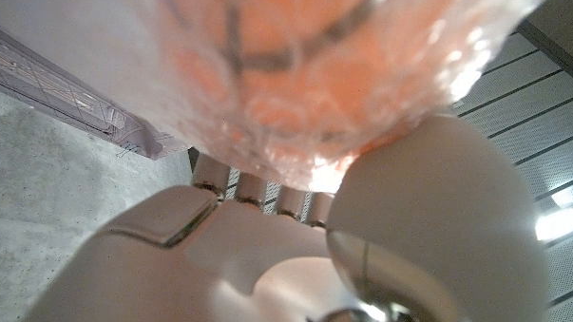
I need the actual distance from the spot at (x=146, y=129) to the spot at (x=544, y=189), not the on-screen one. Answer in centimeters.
201.5
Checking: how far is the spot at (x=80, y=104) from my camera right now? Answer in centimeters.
56.8
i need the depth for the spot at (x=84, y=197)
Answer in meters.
0.689
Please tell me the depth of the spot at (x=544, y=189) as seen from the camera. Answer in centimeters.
116.7
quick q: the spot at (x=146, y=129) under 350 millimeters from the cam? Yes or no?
No.
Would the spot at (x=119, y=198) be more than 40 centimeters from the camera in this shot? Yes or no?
Yes.
